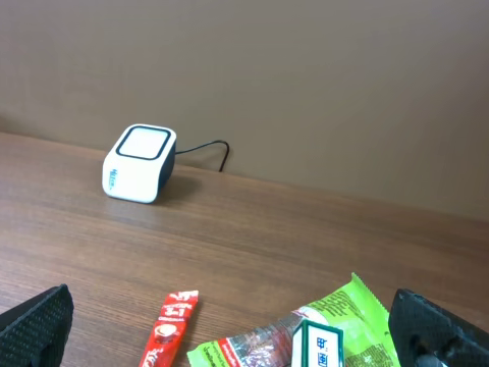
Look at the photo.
[INFO] the red stick packet located at (178, 306) lateral side vs the fingertips: left
[INFO] fingertip centering move for the green box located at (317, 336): 6.2cm to the right, 13.1cm down
[INFO] measured fingertip distance to the green packet located at (350, 310): 23.4cm
